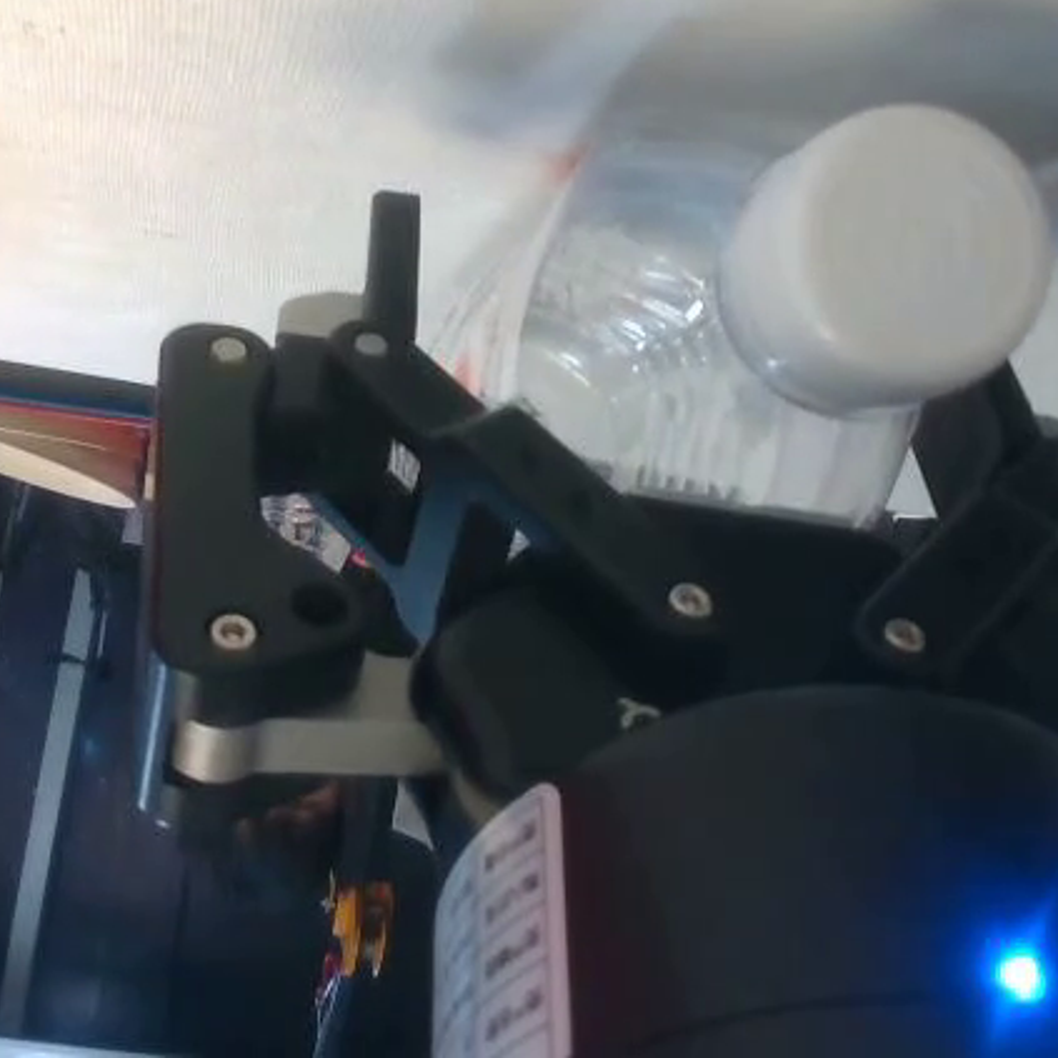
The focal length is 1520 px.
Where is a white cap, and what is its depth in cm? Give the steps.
Location: (889, 258)
Endpoints: (731, 339), (1033, 188)
Apparent size = sqrt((1033 - 731)^2 + (339 - 188)^2) = 338 px
Actual size: about 3.9 cm
Distance from the camera = focal length * actual size / apparent size = 1520 * 3.9 / 338 = 17.5 cm
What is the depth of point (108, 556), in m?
1.846
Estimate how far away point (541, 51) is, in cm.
21.3
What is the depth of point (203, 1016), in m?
4.572
